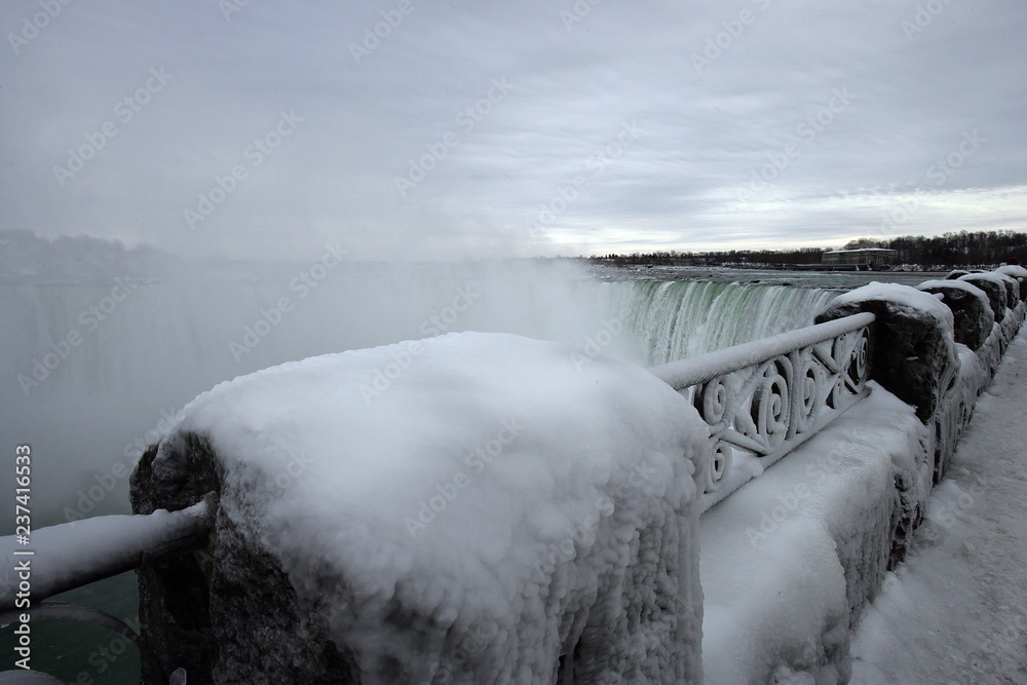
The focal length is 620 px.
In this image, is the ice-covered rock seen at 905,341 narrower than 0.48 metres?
no
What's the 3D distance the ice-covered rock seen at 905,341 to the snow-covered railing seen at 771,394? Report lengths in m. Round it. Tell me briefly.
Somewhere around 1.2 metres.
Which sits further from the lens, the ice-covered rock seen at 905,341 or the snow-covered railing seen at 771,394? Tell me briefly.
The ice-covered rock.
